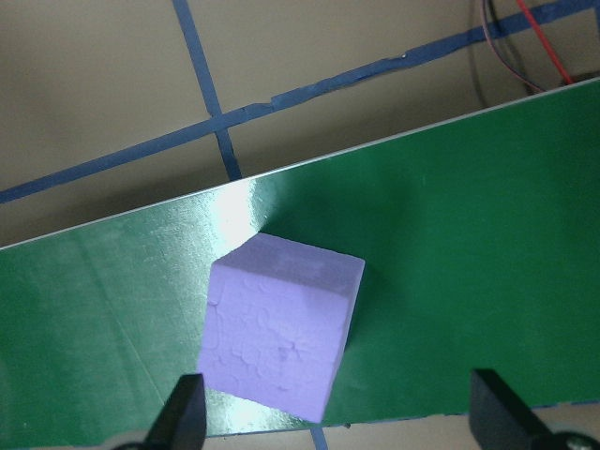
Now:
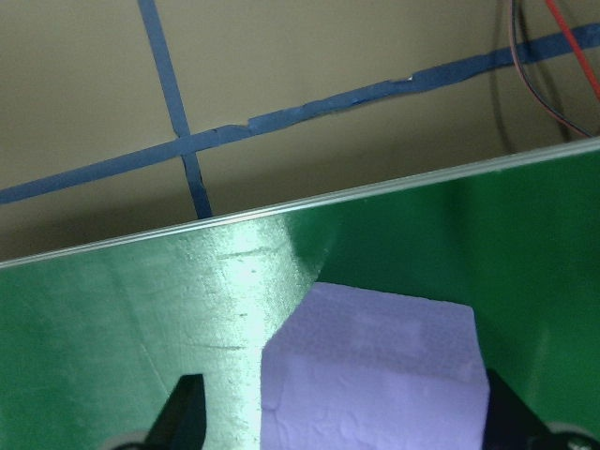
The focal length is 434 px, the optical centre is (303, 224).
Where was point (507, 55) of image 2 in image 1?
[481, 32]
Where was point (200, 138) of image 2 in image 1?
[230, 116]
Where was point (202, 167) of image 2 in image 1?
[233, 141]
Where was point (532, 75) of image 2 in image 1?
[501, 47]
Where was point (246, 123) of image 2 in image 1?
[269, 101]
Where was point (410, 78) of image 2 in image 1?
[403, 55]
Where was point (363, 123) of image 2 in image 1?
[367, 94]
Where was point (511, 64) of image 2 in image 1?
[484, 39]
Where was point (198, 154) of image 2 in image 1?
[229, 129]
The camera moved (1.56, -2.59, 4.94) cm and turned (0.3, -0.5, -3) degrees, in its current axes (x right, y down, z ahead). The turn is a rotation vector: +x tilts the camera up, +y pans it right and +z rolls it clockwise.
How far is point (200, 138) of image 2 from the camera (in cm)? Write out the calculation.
Same point in image 1: (230, 116)
Lens distortion: small
Corrected for the turn = (230, 116) rotated by (-0.3, 0.5, 3) degrees = (240, 115)
Parallax in x = 240 - 200 = 40 px
Pixels from centre = 240 - 303 = -63 px
Depth = (focal length · move right - pixels from centre · move ahead) / parallax = (434 · 1.56 - (-63) · 4.94) / 40 = (677.04 - (-311.22)) / 40 = 988.26 / 40 = 24.7 cm
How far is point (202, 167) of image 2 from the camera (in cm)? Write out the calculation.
Same point in image 1: (233, 141)
Lens distortion: small
Corrected for the turn = (233, 141) rotated by (-0.3, 0.5, 3) degrees = (241, 140)
Parallax in x = 241 - 202 = 39 px
Pixels from centre = 241 - 303 = -62 px
Depth = (focal length · move right - pixels from centre · move ahead) / parallax = (434 · 1.56 - (-62) · 4.94) / 39 = (677.04 - (-306.28)) / 39 = 983.32 / 39 = 25.2 cm
